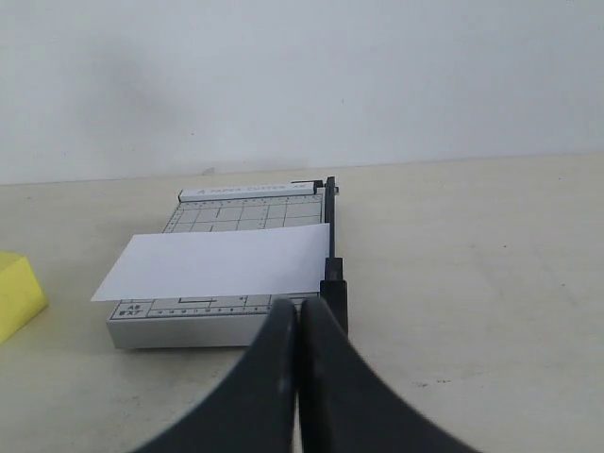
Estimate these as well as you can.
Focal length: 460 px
the white paper at (218, 262) sideways distance from gripper: 0.074 m to the left
the white paper at (218, 262) axial distance ahead of gripper: 0.293 m
left or right from the fingertips to the cutter blade at (333, 274): Right
jaw tip to the yellow cube at (18, 293) distance: 0.417 m
fingertip plane to the cutter blade at (333, 274): 0.219 m
